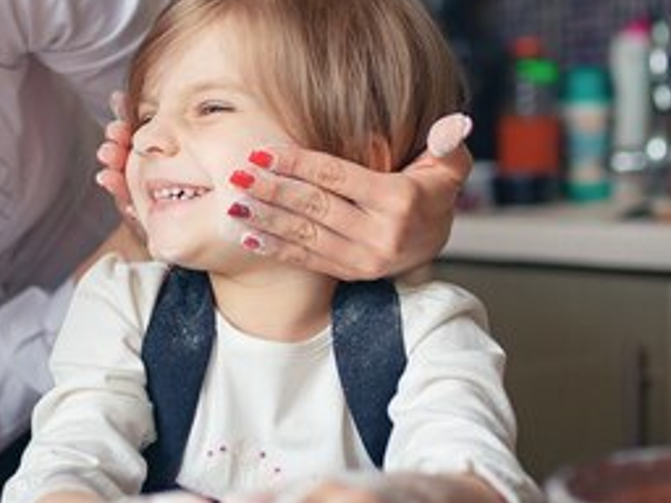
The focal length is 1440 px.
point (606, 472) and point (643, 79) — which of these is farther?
point (643, 79)

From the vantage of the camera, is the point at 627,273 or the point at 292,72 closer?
the point at 292,72

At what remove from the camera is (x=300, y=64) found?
3.12 ft

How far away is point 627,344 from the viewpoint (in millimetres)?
2020

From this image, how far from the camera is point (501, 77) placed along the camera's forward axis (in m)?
2.73

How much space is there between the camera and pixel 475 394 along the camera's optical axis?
0.87 meters

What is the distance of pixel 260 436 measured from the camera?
941 millimetres

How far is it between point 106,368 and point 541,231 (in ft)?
4.11

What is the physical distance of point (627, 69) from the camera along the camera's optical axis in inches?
98.2

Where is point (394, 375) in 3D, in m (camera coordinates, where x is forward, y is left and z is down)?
(0.92, -0.04, 0.08)

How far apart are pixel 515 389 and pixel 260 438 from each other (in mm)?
1257

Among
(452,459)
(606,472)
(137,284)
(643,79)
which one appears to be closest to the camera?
(606,472)

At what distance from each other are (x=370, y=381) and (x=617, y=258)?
1137 mm

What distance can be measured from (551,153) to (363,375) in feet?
5.60

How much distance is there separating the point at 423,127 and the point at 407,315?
14cm

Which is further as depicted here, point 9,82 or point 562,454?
point 562,454

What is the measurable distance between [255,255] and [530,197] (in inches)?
63.2

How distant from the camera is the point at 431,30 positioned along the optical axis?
101 cm

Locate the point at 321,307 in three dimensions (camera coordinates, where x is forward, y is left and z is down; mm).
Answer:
(977, 10, 38)

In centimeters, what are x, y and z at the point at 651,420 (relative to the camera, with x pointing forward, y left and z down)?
(202, -43, 23)

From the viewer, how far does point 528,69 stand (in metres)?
2.60

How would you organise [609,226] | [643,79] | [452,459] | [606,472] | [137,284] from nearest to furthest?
[606,472]
[452,459]
[137,284]
[609,226]
[643,79]

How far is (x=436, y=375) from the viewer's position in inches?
35.1
